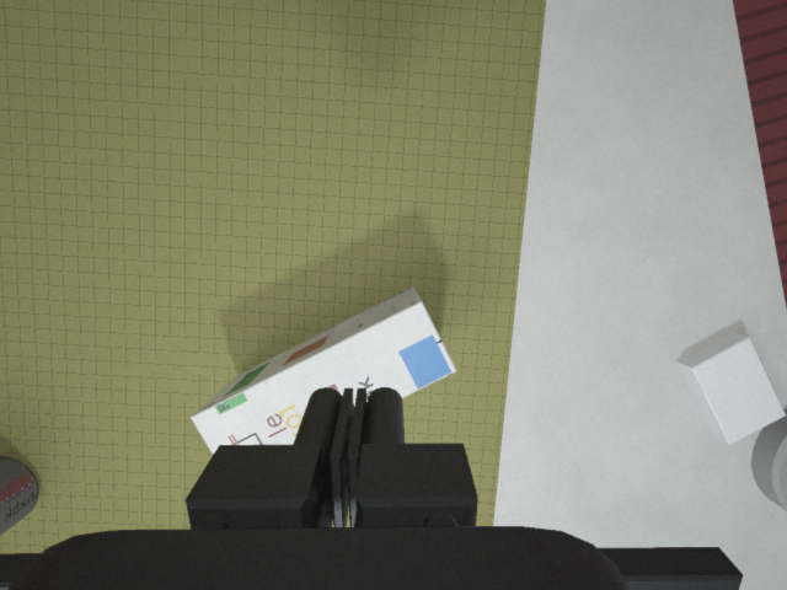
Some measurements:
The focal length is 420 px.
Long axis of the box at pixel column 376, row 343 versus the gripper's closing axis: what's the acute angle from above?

~27°

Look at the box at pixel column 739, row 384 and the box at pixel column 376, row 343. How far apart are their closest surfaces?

~17.9 cm

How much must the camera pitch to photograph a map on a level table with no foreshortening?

~7°

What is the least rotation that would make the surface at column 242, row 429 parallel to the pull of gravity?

~90°

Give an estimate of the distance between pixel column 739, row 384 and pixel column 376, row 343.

~26.9 cm

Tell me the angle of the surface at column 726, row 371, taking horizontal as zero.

~0°

